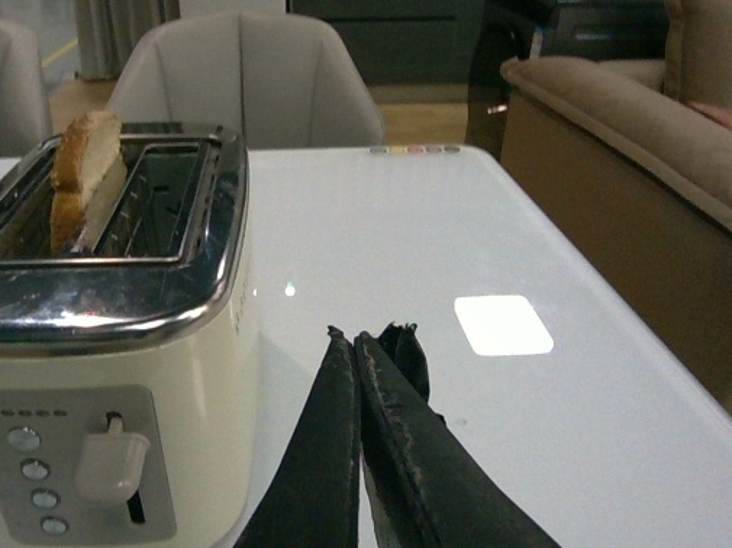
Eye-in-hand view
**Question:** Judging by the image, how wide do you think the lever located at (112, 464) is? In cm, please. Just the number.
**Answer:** 2.7

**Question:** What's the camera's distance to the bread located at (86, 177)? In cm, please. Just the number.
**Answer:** 31.6

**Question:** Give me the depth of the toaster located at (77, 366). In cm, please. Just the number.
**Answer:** 22.7

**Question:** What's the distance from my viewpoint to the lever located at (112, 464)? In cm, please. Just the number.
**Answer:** 22.8

